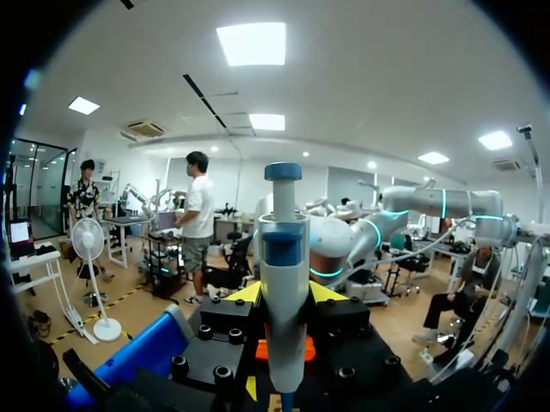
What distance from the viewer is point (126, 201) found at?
6.342ft

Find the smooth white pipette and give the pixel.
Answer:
[284,232]

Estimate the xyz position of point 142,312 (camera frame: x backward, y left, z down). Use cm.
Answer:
(-123.9, 145.0, 100.7)

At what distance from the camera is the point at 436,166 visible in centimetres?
361.0

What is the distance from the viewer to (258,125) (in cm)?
301.9

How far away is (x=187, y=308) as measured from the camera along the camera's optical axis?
1597mm

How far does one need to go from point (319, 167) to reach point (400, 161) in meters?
2.387

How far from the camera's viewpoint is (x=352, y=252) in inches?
17.21

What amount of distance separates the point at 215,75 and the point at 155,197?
2.074 meters

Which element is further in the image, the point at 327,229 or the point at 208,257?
the point at 208,257

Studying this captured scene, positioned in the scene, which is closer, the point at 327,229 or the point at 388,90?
the point at 327,229

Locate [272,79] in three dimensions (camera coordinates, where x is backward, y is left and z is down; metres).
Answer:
(-1.695, 0.128, -1.580)

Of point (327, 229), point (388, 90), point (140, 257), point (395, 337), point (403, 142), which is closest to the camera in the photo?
point (327, 229)

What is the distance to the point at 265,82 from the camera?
1763mm

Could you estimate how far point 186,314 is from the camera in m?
1.484

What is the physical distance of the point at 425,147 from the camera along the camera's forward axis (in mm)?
2652

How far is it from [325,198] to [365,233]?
236.4 centimetres

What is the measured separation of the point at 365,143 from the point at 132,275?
4.855 meters
